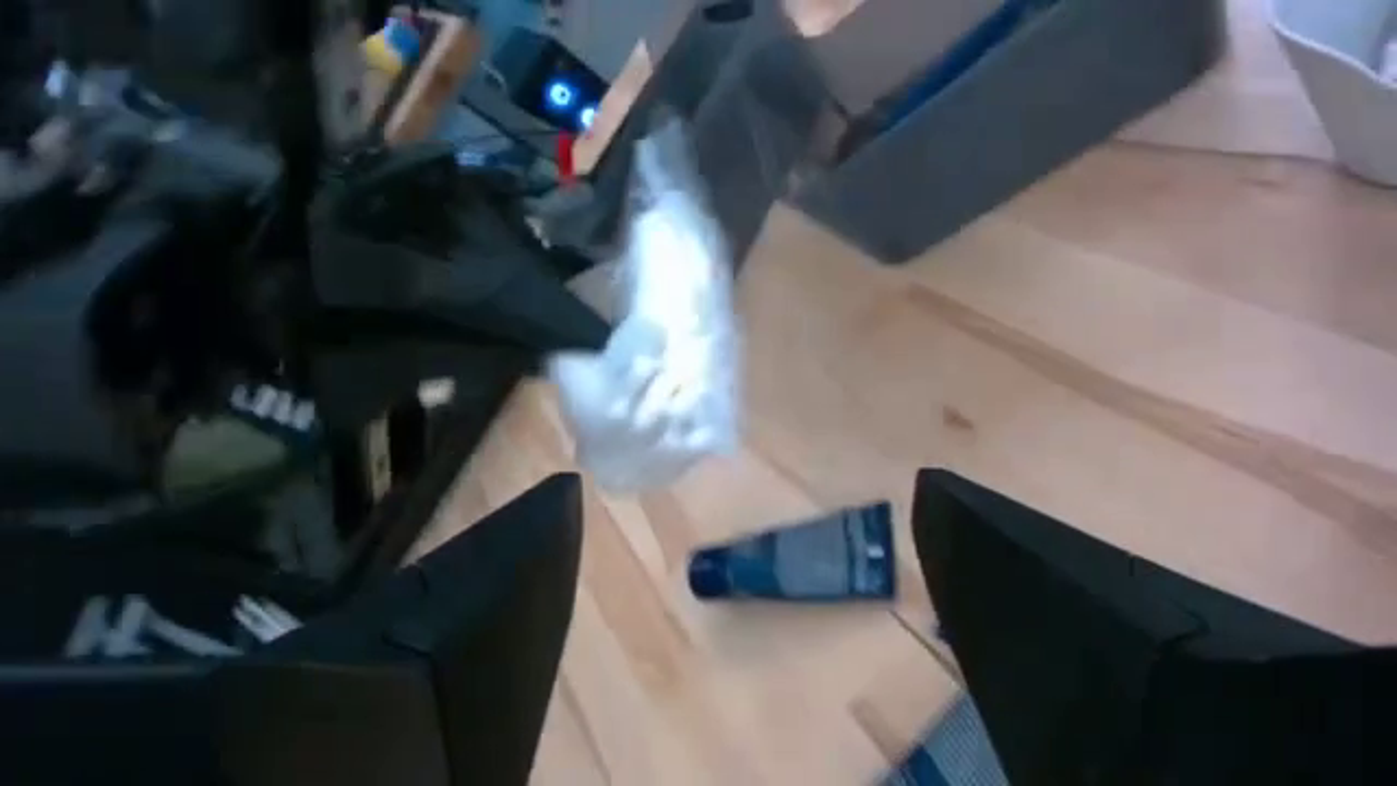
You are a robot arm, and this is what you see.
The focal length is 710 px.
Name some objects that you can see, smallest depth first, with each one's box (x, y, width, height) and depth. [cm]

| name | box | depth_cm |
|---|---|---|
| dark blue tube | [688, 502, 209, 101] | 32.1 |
| gray plastic bin | [594, 0, 631, 264] | 40.8 |

